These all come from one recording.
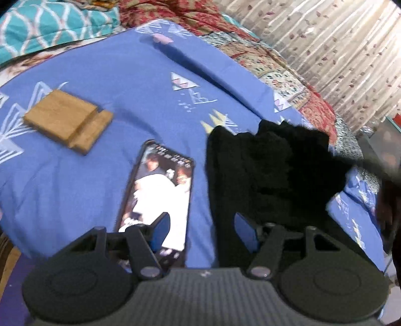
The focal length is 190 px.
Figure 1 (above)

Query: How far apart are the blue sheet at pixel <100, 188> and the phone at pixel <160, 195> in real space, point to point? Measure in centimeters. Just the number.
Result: 6.8
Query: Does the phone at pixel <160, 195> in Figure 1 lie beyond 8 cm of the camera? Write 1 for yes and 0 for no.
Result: 1
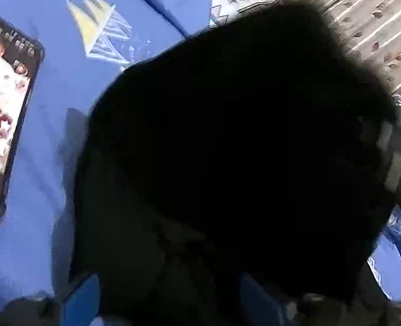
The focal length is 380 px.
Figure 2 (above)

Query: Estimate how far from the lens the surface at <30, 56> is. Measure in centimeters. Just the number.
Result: 23.8
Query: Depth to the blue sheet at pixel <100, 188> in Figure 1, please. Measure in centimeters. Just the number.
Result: 17.7
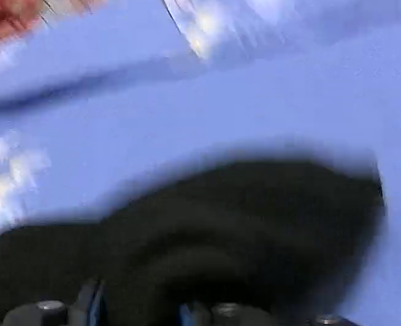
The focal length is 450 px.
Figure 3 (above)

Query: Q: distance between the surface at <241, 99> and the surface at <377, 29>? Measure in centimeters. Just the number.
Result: 14.0
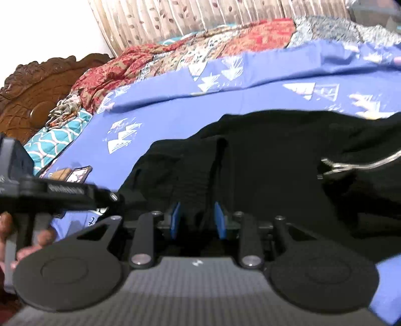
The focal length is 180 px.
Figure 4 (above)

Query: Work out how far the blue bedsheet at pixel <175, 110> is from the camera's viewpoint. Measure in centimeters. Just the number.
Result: 50.8
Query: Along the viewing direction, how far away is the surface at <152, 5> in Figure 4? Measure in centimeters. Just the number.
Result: 103.7
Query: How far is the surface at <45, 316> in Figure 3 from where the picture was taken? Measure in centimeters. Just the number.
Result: 8.6
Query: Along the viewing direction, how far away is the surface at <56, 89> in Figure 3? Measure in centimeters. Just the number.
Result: 65.3
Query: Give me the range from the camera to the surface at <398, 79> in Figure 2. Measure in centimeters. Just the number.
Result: 149.7
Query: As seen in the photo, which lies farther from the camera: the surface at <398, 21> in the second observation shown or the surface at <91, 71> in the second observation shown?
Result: surface at <398, 21> in the second observation shown
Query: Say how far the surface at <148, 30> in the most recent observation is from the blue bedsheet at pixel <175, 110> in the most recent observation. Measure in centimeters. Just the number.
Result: 120.1
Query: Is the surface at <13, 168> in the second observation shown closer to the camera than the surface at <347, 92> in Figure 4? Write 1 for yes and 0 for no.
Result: 1
